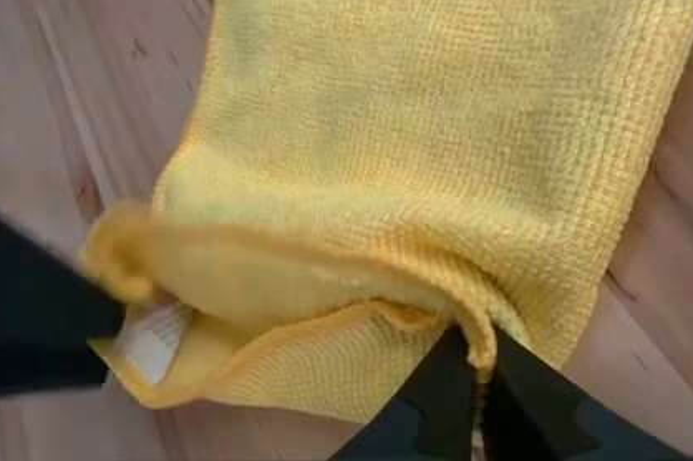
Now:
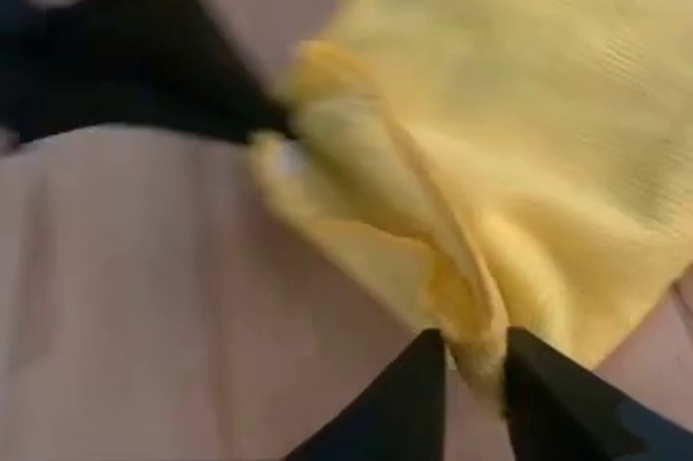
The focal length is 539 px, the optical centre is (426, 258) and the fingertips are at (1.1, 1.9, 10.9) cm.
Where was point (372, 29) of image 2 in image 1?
[229, 100]
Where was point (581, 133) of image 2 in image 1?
[455, 136]
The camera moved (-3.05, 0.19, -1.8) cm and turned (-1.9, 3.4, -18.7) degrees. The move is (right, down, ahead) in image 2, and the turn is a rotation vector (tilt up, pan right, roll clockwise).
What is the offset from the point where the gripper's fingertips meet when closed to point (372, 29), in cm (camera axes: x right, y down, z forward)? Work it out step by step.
Match in image 1: (229, 100)
Lens distortion: small
Without the rotation = (229, 100) rotated by (1.9, -3.4, 18.7) degrees = (257, 15)
Shift in x = 257 - 372 = -115 px
Pixels from centre = 257 - 426 = -169 px
Depth = (focal length × move right - pixels from centre × move ahead) / shift = (539 × (-3.05) - (-169) × (-1.8)) / (-115) = (-1643.95 - 304.2) / (-115) = -1948.15 / (-115) = 16.9 cm
Right of the camera = (x - centre x) × depth / focal length = (372 - 426) × 16.9 / 539 = -1.7 cm
Down from the camera = (y - centre y) × depth / focal length = (29 - 258) × 16.9 / 539 = -7.2 cm
From the fingertips = (right, down, depth) - fingertips = (-1.7, -7.2, 16.9) - (1.1, 1.9, 10.9) = (-2.8, -9.1, 6.0) cm
Between the fingers? no
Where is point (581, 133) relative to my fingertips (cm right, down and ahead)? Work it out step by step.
Match in image 1: (455, 136)
Lens distortion: small
Without the rotation = (455, 136) rotated by (1.9, -3.4, 18.7) degrees = (464, 129)
Shift in x = 464 - 581 = -117 px
Pixels from centre = 464 - 426 = 38 px
Depth = (focal length × move right - pixels from centre × move ahead) / shift = (539 × (-3.05) - 38 × (-1.8)) / (-117) = (-1643.95 - (-68.4)) / (-117) = -1575.55 / (-117) = 13.5 cm
Right of the camera = (x - centre x) × depth / focal length = (581 - 426) × 13.5 / 539 = 3.9 cm
Down from the camera = (y - centre y) × depth / focal length = (133 - 258) × 13.5 / 539 = -3.1 cm
From the fingertips = (right, down, depth) - fingertips = (3.9, -3.1, 13.5) - (1.1, 1.9, 10.9) = (2.8, -5.0, 2.6) cm
Between the fingers? no
